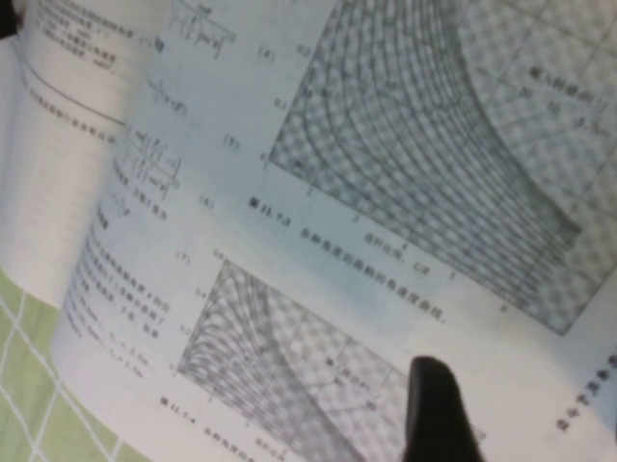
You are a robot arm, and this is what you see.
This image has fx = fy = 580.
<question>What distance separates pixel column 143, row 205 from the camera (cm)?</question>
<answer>17.3 centimeters</answer>
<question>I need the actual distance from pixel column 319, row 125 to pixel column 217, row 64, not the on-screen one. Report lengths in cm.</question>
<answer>3.5 centimeters</answer>
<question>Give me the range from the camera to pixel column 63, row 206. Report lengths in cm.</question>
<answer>21.3 centimeters</answer>
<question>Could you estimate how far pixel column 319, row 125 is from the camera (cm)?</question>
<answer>14.4 centimeters</answer>
